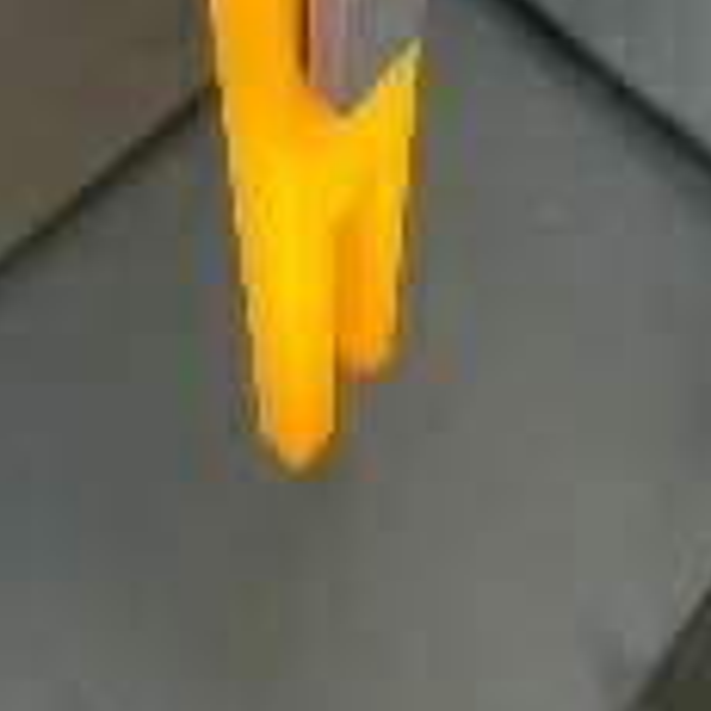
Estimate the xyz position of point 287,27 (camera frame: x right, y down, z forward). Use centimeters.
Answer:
(-1.0, -3.7, 14.3)

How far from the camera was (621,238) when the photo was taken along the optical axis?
35.2cm

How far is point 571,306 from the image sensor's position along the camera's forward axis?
33.7cm

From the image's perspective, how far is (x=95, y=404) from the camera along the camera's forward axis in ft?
0.99

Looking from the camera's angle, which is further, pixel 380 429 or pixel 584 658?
pixel 380 429

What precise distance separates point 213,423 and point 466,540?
8.1cm

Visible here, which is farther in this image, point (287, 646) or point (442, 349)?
point (442, 349)

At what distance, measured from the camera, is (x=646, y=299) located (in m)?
0.34

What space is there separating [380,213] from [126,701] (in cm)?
12.7

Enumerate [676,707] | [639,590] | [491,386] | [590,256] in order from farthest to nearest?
1. [590,256]
2. [491,386]
3. [639,590]
4. [676,707]

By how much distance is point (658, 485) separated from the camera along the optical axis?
1.031ft

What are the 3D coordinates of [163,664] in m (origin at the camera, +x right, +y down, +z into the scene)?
(-0.053, 0.063, 0.272)

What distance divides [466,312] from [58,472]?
139mm

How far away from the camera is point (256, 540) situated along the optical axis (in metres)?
0.29

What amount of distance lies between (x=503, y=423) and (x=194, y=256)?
0.11m

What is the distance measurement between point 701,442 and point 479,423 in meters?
0.07

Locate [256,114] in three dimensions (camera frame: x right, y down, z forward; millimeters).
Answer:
(-16, -30, 157)

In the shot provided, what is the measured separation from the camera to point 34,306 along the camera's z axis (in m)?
0.31

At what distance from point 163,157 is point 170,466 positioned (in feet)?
0.30

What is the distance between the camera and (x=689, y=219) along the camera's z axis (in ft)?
1.18

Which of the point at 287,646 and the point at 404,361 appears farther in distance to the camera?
the point at 404,361

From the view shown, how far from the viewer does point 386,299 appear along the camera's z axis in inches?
9.44

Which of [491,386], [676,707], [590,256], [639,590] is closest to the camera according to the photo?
[676,707]
